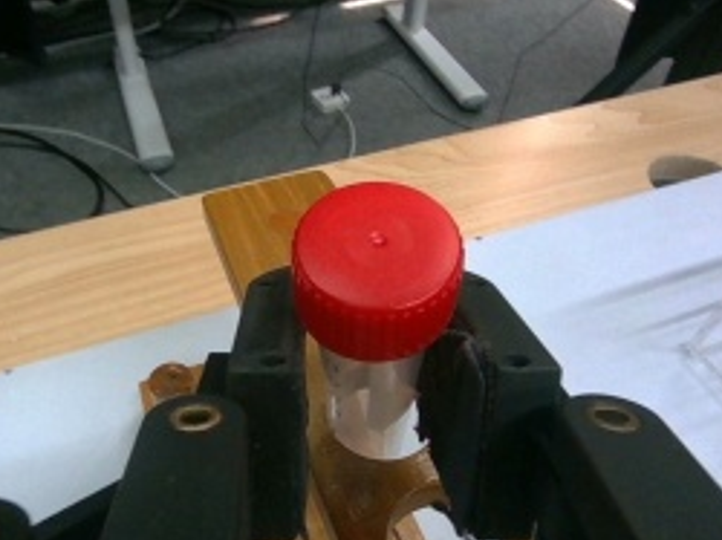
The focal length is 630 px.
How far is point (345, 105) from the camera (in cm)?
146.8
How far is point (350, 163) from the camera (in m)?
0.349
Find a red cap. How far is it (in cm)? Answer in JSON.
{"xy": [376, 238], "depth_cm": 7.3}
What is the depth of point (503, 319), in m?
0.082
